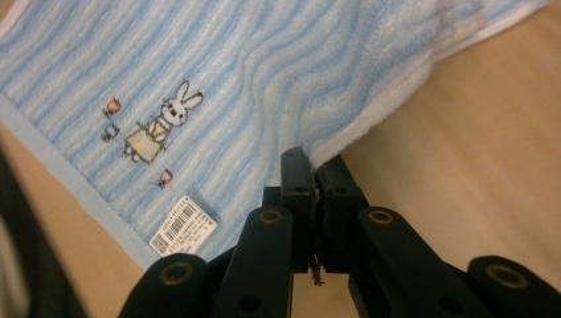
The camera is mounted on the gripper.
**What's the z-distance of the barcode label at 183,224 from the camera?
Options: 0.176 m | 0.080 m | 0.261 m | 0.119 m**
0.176 m

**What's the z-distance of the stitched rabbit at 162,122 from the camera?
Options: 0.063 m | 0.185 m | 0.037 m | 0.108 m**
0.185 m

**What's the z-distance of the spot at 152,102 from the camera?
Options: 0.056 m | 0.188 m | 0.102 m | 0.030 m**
0.188 m

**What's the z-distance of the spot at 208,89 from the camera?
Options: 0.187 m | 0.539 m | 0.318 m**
0.187 m

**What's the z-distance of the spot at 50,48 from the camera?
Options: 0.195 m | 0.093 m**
0.195 m

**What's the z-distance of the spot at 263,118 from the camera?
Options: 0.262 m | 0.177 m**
0.177 m

